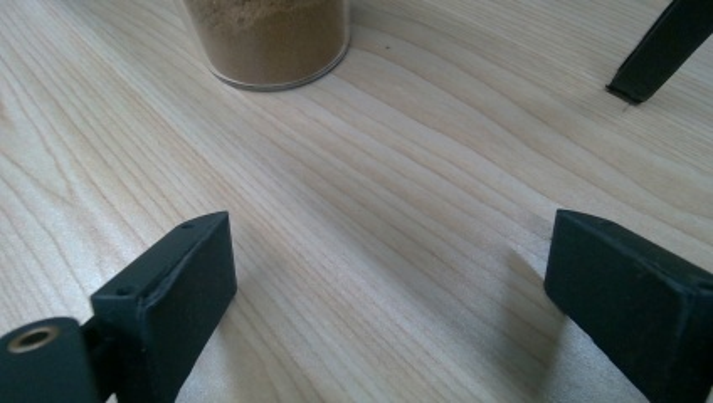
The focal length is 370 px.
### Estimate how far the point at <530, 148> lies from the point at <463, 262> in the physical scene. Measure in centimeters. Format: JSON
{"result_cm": 6.3}

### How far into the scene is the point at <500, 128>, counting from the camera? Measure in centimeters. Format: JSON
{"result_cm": 16.3}

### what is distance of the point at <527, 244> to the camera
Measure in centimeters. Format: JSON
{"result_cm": 13.5}

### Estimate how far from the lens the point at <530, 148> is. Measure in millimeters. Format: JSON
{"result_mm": 157}

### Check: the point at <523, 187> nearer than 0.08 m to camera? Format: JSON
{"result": false}

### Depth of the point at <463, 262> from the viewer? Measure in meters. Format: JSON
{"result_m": 0.132}

